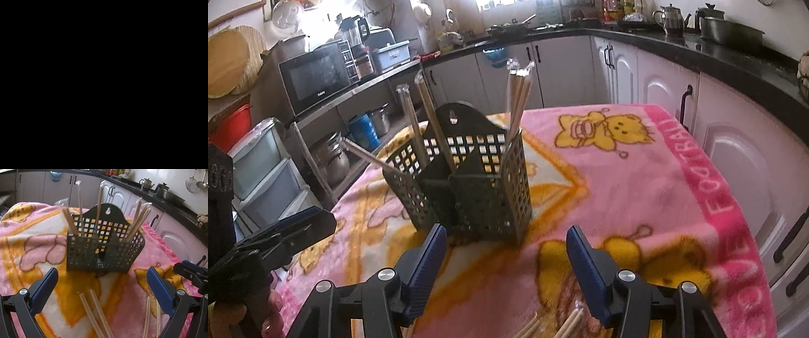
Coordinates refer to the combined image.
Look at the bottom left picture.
depth of the blanket seen at (11, 236)
Answer in mm. -> I'd estimate 276 mm.
Could you figure out which of point (78, 286) and point (34, 196) is farther away? -> The farther one is point (34, 196).
How far do you reckon the blanket seen at (11, 236) is from point (42, 235)? Answer in mm. -> Around 116 mm.
does point (170, 231) sit closer to the lens than point (115, 326) does -> No
Which of point (31, 260) and point (42, 235) is at the front, depth-wise? -> Going with point (31, 260).
I'd like the distance from the camera to point (95, 250). Answer in mm. -> That's 240 mm.
